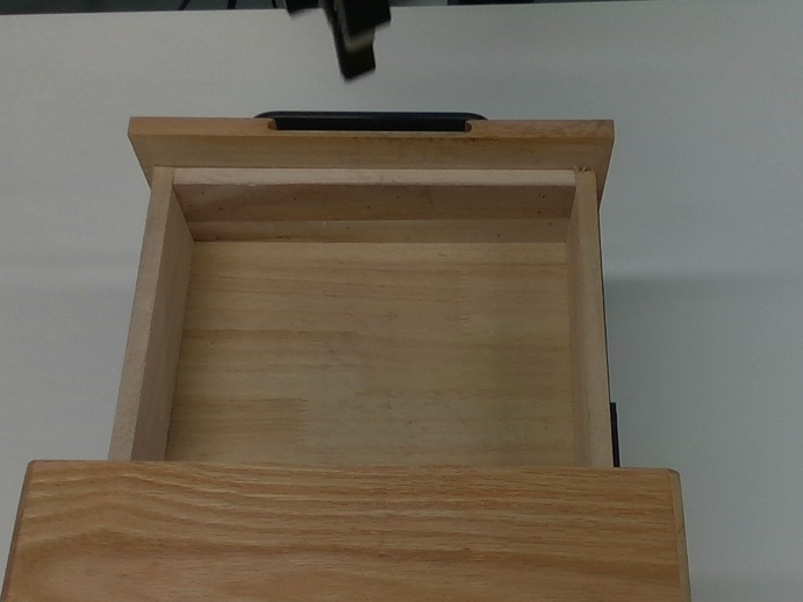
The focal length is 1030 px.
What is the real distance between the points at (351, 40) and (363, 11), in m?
0.028
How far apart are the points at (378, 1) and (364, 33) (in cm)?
3.3
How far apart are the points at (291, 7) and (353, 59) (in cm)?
8.9
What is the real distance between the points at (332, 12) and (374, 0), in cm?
2.6
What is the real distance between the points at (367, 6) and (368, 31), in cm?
2.7
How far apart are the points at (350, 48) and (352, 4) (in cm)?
4.5
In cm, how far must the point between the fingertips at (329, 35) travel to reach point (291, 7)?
3.8
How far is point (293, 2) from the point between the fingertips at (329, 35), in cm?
3.8
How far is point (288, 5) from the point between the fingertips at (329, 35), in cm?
3.9
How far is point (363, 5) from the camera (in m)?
0.573
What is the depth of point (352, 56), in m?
0.604
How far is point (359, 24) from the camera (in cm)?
56.9
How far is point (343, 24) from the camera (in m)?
0.570
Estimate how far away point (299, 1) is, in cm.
66.2
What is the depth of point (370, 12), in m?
0.570
